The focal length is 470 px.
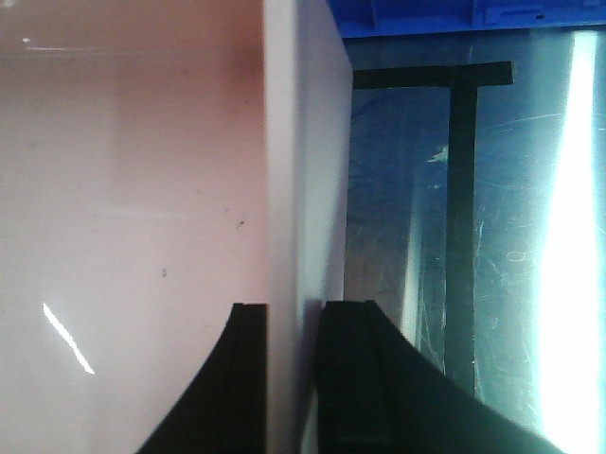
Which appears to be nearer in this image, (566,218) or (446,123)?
(566,218)

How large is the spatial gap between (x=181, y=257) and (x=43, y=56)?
0.118m

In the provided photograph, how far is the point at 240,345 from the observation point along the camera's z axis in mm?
89

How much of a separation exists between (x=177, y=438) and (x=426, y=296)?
23.6 centimetres

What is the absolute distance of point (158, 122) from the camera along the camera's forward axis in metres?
0.190

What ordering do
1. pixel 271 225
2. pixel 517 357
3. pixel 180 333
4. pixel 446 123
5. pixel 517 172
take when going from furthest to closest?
pixel 446 123
pixel 517 172
pixel 517 357
pixel 180 333
pixel 271 225

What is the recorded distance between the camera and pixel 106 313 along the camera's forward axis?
19.5cm

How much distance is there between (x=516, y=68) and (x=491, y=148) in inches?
2.48

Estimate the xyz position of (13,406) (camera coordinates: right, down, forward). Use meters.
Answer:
(-0.127, 0.086, 0.208)

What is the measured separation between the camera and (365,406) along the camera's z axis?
72 millimetres

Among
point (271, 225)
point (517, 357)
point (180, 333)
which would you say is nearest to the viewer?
point (271, 225)

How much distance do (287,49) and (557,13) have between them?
0.310 m

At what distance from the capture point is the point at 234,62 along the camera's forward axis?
0.677 feet

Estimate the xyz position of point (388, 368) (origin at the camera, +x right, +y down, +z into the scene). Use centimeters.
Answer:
(1.5, 2.7, 8.1)

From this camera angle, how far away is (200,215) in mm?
186

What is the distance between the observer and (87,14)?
0.190 metres

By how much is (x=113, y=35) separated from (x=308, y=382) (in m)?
0.175

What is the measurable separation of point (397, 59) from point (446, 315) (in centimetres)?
19.1

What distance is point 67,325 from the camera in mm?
199

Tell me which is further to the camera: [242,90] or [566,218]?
[566,218]

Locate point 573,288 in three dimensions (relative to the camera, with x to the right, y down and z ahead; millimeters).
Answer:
(152, 43, 266)

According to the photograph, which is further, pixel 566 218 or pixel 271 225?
pixel 566 218

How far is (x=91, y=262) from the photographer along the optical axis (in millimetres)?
196
